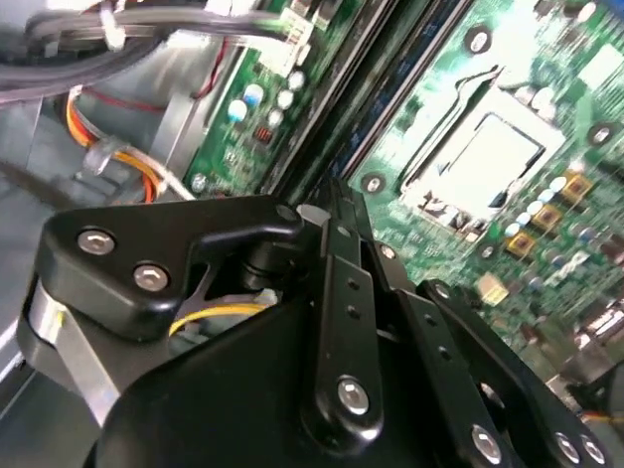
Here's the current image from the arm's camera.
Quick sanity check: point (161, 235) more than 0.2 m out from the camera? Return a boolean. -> False
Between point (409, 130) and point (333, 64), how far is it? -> About 0.047 m.
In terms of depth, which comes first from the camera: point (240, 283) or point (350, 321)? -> Point (350, 321).
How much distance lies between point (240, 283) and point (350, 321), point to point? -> About 0.043 m.
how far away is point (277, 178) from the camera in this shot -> About 0.173 m.
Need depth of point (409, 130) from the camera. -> About 0.180 m.
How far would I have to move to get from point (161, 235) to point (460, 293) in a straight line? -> About 0.185 m.
